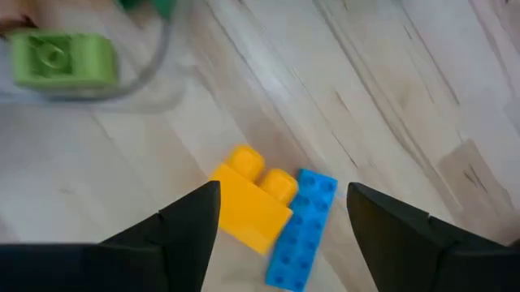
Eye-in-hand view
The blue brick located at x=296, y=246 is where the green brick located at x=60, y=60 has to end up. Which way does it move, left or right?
Right

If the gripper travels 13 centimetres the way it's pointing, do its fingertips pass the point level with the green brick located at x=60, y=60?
Yes

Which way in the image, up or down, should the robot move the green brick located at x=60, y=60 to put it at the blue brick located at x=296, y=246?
Down

